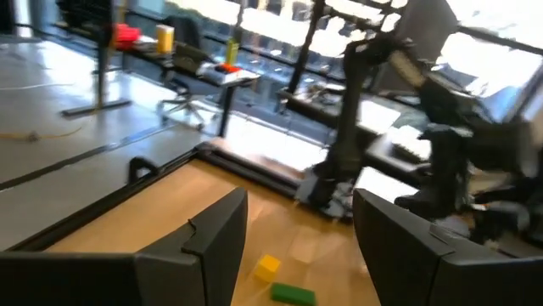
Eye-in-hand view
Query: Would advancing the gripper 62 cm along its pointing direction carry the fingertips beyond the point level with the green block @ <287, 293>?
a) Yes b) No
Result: a)
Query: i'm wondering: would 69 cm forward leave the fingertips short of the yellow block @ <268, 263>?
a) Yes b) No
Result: b)
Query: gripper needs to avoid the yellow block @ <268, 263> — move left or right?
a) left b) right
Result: b)
